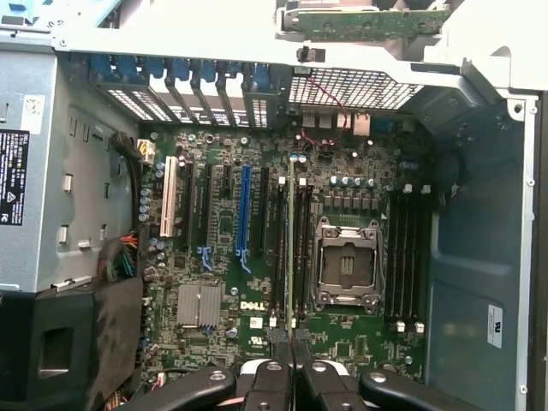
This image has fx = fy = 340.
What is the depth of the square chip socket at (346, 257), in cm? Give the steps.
Actual span ≈ 8.5 cm
Endpoints: (344, 304), (348, 227)
Span in pixels = √((348 − 344)² + (304 − 227)²) = 77 px
Distance = focal length × actual span / span in pixels = 340 × 8.5 / 77 = 37.5 cm
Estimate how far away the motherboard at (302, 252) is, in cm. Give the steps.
Actual span ≈ 30.9 cm
Endpoints: (147, 254), (427, 251)
Span in pixels = √((427 − 147)² + (254 − 251)²) = 280 px
Distance = focal length × actual span / span in pixels = 340 × 30.9 / 280 = 37.5 cm
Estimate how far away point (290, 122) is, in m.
0.38
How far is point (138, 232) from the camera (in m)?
0.35
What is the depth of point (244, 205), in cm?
36.6
